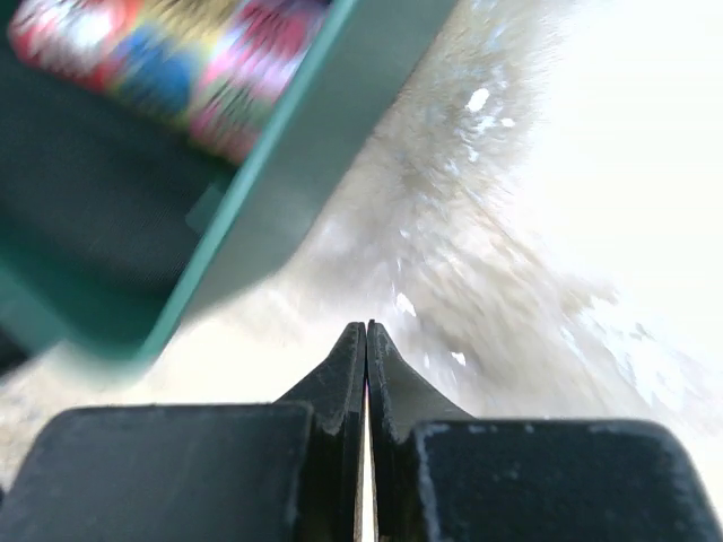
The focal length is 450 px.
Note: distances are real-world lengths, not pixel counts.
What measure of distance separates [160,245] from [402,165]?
97 millimetres

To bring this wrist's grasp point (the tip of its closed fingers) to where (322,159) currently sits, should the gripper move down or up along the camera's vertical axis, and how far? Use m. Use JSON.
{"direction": "up", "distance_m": 0.055}

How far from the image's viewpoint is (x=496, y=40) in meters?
0.154

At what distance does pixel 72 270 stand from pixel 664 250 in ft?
0.683

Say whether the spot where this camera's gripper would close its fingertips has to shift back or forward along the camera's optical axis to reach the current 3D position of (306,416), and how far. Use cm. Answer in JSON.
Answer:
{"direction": "back", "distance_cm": 11.3}

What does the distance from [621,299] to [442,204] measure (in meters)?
0.073

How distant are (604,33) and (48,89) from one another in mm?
202

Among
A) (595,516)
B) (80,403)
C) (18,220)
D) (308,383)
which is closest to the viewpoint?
(595,516)

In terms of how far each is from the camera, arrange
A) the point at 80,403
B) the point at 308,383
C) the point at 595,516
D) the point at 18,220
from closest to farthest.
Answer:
1. the point at 595,516
2. the point at 308,383
3. the point at 18,220
4. the point at 80,403

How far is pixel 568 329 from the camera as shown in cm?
16.6

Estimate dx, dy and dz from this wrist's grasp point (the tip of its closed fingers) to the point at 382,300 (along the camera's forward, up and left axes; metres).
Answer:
(0.036, 0.008, -0.006)

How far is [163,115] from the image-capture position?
16.7cm

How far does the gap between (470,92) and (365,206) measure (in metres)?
0.057

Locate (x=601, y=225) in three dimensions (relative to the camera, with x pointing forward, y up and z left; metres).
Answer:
(0.156, 0.019, -0.081)

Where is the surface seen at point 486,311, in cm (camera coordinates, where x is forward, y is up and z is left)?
(17.4, -1.3, -4.5)

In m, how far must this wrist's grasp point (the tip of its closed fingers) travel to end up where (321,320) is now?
0.051

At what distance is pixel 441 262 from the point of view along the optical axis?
6.90 inches

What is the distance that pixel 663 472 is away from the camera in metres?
0.031

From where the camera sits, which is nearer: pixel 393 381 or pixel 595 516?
pixel 595 516

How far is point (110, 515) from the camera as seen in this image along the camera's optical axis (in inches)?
1.14

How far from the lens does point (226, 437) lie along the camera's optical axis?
0.106 ft

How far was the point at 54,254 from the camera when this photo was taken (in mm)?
158

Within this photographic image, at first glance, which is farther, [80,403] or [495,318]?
[80,403]

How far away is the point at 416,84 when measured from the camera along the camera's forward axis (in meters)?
0.164

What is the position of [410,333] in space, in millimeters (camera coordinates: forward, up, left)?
(185, -23, -17)

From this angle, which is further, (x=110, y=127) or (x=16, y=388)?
(x=16, y=388)

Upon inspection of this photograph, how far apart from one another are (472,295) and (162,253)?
12.0 centimetres
